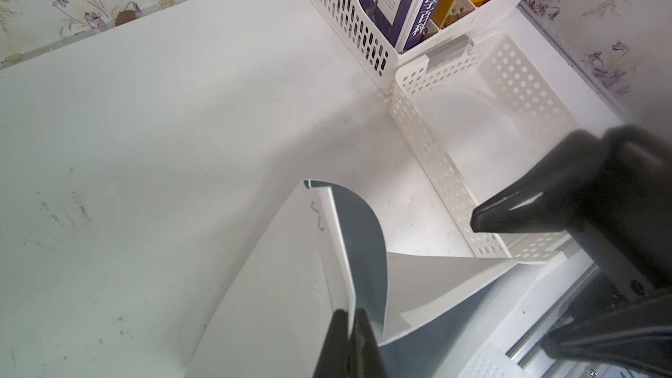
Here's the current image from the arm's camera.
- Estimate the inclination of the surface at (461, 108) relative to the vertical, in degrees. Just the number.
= 88
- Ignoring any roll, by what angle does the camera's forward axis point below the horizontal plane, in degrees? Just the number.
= 75
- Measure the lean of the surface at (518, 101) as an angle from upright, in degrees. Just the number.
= 8
